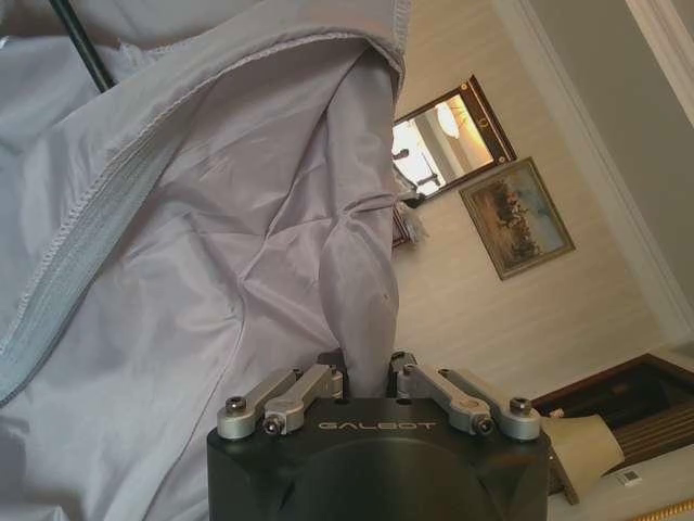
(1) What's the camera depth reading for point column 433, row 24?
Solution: Somewhere near 3.50 m.
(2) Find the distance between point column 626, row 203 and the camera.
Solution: About 3.29 m from the camera.
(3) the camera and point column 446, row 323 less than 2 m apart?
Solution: no
